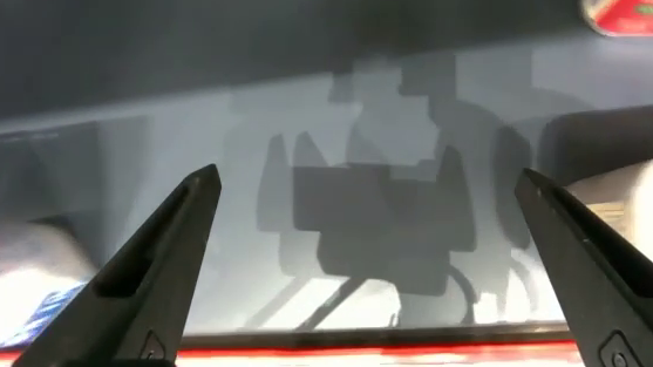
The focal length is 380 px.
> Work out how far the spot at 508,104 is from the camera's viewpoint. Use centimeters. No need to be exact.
The spot at 508,104 sits about 18 cm away.
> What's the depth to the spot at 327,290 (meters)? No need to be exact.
Roughly 0.19 m from the viewpoint.
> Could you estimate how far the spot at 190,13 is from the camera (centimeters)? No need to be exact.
It's 23 cm away.
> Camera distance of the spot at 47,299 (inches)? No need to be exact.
Close to 7 in.
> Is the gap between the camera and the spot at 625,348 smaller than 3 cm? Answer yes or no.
no
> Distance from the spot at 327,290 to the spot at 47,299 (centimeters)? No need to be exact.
roughly 14 cm
